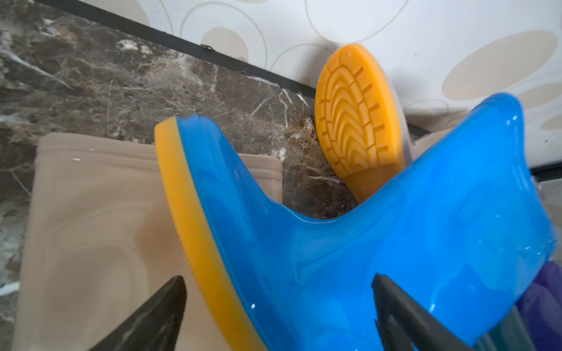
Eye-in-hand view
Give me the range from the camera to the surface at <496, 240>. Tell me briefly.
Looks like 16.0 centimeters.

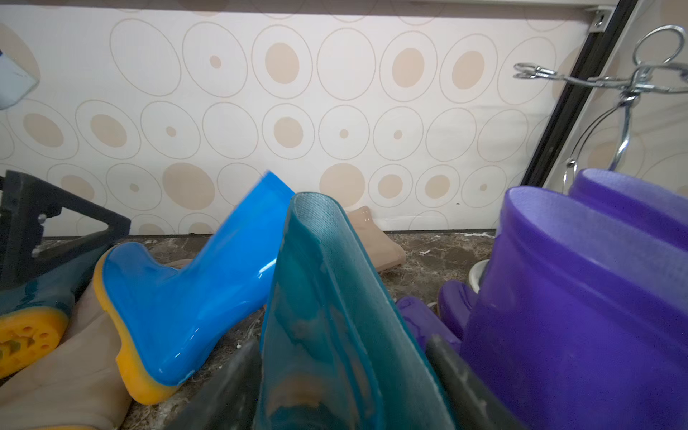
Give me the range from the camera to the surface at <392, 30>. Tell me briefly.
Looks like 40.3 centimeters.

